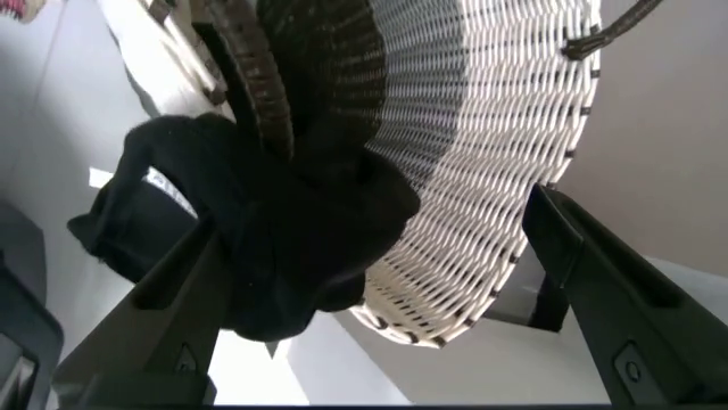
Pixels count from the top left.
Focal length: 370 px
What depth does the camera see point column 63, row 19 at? Approx. 0.480 m
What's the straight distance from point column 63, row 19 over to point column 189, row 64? Approx. 0.488 m
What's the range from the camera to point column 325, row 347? Approx. 0.508 m
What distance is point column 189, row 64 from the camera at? Approx. 0.159 m
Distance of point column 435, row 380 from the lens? Approx. 0.431 m
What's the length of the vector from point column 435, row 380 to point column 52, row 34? Approx. 0.659 m
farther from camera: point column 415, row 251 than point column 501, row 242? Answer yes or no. Yes
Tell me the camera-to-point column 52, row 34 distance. Approx. 0.478 m
